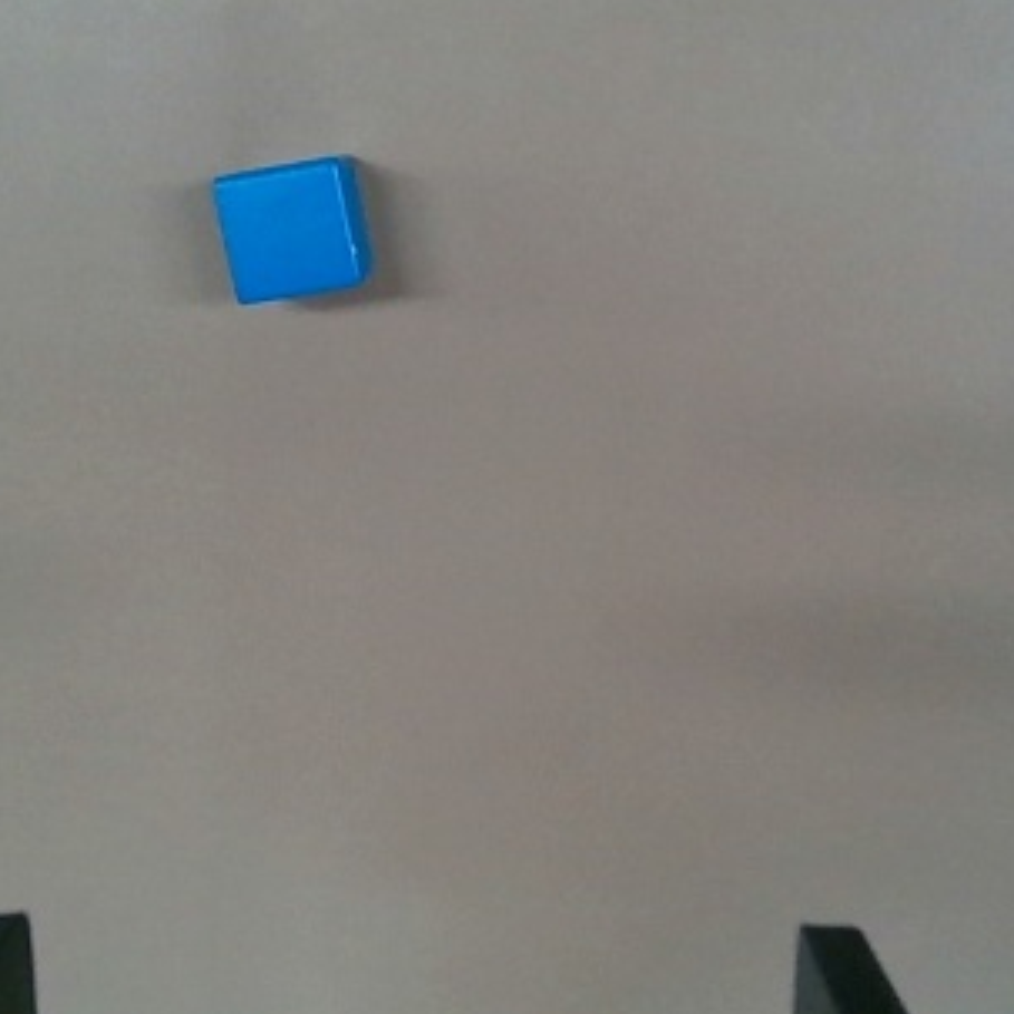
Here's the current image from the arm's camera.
What gripper opening do I need for the blue block at (292,215) (centimeters)?
5.4 centimeters

How far away from the viewer does the blue block at (292,215) sit (centimeters)?
49.1 centimeters

